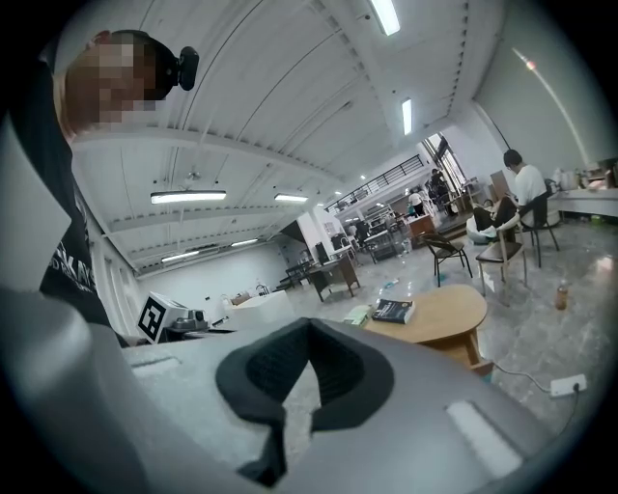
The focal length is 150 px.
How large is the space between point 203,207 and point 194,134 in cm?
191.1

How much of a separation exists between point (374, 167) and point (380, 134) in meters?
1.242

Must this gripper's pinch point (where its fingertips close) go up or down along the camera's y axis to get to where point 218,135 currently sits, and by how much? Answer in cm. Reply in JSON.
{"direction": "up", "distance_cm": 149.6}

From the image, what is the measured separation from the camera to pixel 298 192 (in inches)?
165.58

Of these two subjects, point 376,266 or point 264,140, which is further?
point 376,266

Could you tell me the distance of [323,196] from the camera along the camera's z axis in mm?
4744

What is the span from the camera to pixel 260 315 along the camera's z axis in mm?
2583

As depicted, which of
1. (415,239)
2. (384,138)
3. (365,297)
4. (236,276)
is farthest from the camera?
(236,276)

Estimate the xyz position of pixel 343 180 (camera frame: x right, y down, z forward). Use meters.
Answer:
(1.055, -2.098, 4.363)

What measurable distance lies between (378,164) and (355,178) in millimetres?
791

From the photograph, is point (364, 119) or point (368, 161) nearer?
point (364, 119)

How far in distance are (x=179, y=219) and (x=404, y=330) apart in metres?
3.847

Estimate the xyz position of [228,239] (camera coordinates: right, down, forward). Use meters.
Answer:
(-2.817, -0.233, 4.637)

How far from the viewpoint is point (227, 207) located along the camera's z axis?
326.4 cm

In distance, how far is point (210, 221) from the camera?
3.442m

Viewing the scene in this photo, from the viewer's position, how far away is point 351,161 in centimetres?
356.9

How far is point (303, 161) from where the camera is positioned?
2854mm

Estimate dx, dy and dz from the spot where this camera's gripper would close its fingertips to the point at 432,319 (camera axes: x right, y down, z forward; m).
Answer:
(0.693, 0.360, 0.520)

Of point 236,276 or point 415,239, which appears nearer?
point 415,239

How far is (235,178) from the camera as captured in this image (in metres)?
2.414

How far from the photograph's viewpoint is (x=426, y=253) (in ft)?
9.299

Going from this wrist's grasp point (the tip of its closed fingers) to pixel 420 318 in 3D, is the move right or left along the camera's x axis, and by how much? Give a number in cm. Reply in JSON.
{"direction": "right", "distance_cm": 66.2}

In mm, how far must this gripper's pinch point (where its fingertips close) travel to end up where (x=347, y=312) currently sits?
2355

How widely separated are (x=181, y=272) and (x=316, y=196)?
17.749 feet

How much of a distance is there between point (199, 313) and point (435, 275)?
2.648m

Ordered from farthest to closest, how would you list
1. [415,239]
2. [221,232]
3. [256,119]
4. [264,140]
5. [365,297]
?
1. [221,232]
2. [415,239]
3. [365,297]
4. [264,140]
5. [256,119]

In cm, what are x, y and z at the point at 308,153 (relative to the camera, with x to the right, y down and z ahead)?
(-3.4, -187.9, 266.3)
